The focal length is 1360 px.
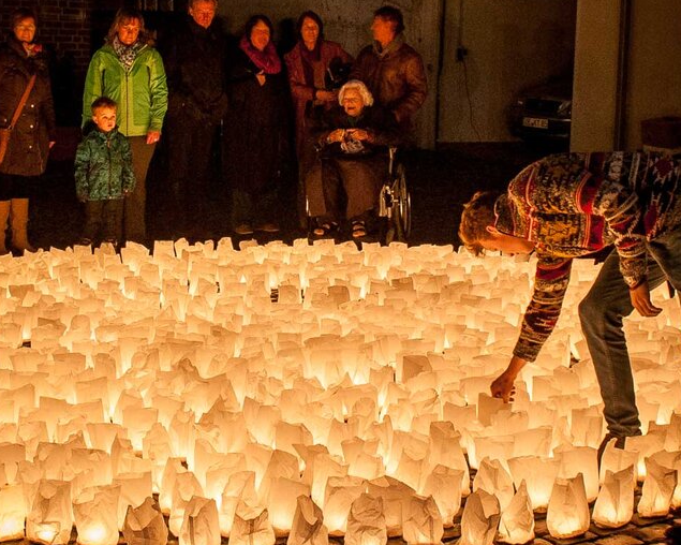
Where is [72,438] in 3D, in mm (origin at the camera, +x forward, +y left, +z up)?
(5250, 1039, -642)

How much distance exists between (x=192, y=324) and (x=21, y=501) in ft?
8.31

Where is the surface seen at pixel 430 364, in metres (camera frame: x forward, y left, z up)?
(6.44, -0.43, -0.43)

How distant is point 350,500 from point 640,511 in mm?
1130

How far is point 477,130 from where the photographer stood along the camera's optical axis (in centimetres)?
2246

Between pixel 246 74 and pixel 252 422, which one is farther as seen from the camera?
pixel 246 74

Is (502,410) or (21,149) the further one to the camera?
(21,149)

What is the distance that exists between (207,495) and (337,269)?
422cm

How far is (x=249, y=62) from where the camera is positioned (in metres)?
11.6

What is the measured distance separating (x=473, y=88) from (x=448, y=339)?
1520cm

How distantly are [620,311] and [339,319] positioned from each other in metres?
2.49

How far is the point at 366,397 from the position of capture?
233 inches

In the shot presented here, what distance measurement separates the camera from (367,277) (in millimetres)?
8887

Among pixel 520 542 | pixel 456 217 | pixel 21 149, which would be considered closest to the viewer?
pixel 520 542

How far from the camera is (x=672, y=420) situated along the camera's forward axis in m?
5.54

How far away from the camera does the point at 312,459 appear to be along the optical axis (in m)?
5.12

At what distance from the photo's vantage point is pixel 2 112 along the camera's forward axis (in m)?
10.2

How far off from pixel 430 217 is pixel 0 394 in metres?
7.80

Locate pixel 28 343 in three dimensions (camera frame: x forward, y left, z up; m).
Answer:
(7.99, 1.84, -0.42)

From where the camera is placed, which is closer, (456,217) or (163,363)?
(163,363)

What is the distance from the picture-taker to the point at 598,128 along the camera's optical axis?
57.7 ft

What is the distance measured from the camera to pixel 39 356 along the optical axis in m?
6.65

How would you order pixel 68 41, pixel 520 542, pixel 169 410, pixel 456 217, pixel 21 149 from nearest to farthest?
pixel 520 542 < pixel 169 410 < pixel 21 149 < pixel 456 217 < pixel 68 41
